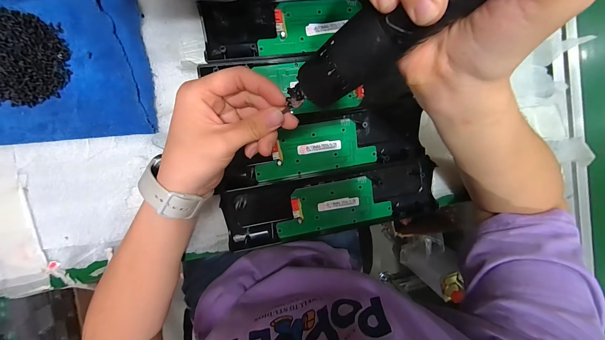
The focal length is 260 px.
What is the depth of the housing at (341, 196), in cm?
31.0
